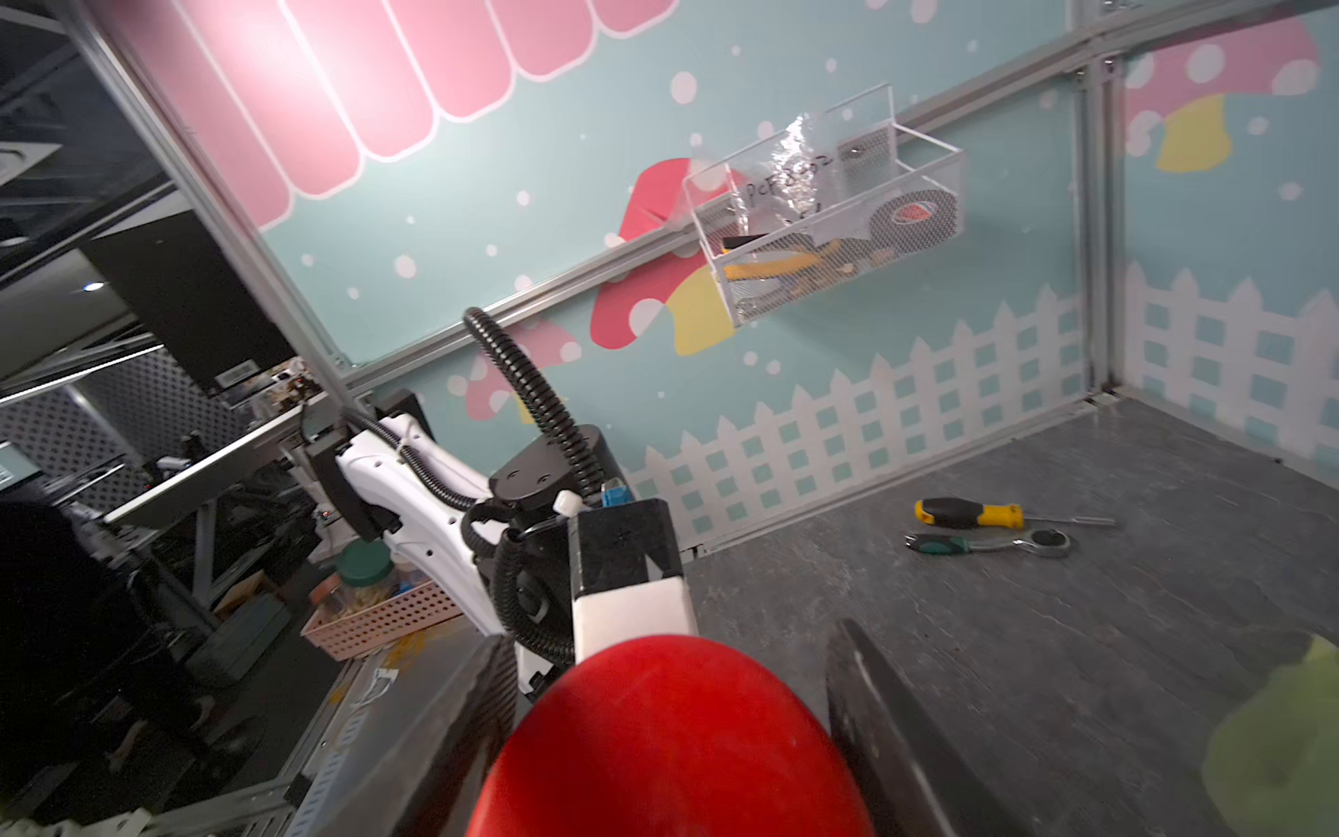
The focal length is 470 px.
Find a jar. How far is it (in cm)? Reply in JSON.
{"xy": [365, 568], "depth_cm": 75.6}
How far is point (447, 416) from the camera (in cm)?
70.3
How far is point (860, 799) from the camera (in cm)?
7.3
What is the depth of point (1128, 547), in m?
0.472
